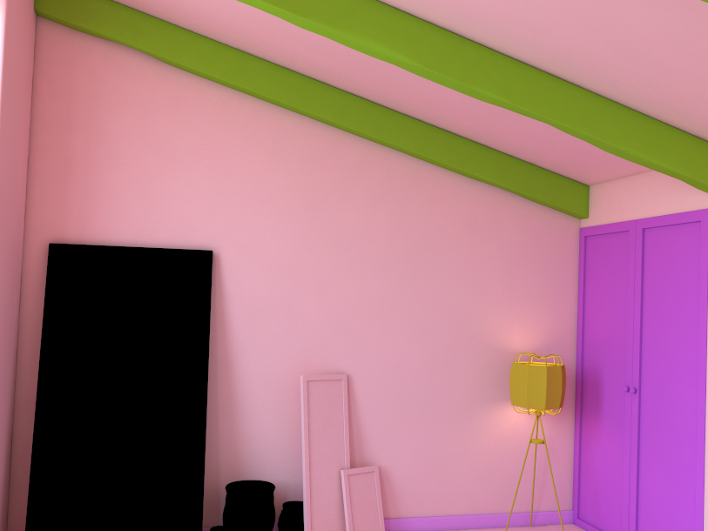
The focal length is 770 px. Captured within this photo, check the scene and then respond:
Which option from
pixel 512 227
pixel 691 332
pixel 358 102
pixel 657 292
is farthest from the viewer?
pixel 512 227

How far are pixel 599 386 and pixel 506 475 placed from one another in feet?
3.58

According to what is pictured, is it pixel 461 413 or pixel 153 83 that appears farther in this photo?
pixel 461 413

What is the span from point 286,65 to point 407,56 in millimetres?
1783

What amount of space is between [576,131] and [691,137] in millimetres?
813

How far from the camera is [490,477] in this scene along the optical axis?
6.46 meters

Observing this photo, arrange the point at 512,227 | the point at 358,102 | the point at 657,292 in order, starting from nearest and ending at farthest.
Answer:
1. the point at 657,292
2. the point at 358,102
3. the point at 512,227

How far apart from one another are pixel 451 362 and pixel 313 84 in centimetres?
253

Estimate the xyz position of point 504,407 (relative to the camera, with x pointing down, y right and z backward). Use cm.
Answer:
(121, 128, -651)

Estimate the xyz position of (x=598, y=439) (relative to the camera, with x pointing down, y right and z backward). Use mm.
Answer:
(1442, 2030, -6320)

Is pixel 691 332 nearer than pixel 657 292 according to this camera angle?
Yes

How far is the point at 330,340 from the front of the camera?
617 cm

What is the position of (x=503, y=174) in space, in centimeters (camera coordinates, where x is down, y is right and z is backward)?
(-76, 126, -644)

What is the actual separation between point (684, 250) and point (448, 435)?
240 centimetres

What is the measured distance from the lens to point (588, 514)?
6.42m

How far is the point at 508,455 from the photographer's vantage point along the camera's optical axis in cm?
650

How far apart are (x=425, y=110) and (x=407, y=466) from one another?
287 centimetres

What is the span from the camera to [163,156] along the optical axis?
19.4 ft

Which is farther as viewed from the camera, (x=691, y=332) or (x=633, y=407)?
(x=633, y=407)

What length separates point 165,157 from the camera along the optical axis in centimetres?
591

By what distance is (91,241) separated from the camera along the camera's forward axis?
18.9ft

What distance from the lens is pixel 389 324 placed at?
6.29 m

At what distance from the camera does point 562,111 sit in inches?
183
